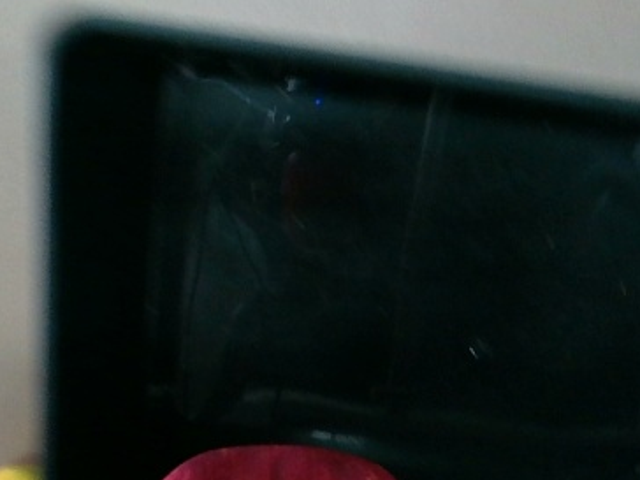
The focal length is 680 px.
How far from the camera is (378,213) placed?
0.959ft

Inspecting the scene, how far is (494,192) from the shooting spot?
11.37 inches

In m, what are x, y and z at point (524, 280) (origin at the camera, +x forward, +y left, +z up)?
(0.300, -0.091, -0.018)

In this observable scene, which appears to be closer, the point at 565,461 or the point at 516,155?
the point at 516,155

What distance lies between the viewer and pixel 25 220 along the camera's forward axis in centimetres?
29.7

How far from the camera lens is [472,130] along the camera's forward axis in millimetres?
282

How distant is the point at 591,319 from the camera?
1.000 ft

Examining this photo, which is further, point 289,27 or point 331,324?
point 331,324

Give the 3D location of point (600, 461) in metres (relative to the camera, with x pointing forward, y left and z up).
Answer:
(0.326, -0.138, -0.109)

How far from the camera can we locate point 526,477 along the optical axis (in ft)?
1.08

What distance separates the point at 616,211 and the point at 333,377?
0.14m

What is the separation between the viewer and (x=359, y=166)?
28.6 cm

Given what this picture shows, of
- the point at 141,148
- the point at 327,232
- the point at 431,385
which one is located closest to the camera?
the point at 141,148

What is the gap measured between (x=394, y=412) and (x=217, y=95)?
6.48 inches

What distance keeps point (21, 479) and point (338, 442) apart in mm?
146

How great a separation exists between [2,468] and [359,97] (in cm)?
23.6

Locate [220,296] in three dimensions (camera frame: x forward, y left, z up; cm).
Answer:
(30.4, 4.4, -2.5)

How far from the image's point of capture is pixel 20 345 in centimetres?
31.3

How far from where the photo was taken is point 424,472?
32.9 centimetres

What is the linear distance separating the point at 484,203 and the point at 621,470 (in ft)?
0.51

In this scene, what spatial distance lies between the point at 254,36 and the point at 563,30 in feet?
0.40

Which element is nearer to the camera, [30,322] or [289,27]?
[289,27]

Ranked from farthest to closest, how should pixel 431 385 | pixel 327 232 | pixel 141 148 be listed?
1. pixel 431 385
2. pixel 327 232
3. pixel 141 148
